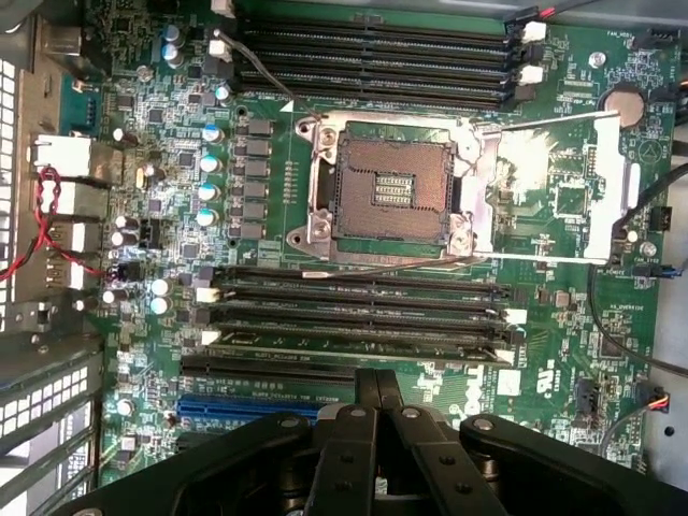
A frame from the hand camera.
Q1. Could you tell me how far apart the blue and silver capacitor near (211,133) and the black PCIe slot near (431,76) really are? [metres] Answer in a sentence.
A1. Measured point to point, the blue and silver capacitor near (211,133) and the black PCIe slot near (431,76) are 0.113 m apart.

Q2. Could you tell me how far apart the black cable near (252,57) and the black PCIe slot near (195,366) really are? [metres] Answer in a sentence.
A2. The direct distance between the black cable near (252,57) and the black PCIe slot near (195,366) works out to 0.150 m.

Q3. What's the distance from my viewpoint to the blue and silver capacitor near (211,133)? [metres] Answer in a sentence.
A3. The blue and silver capacitor near (211,133) sits 0.206 m from the camera.

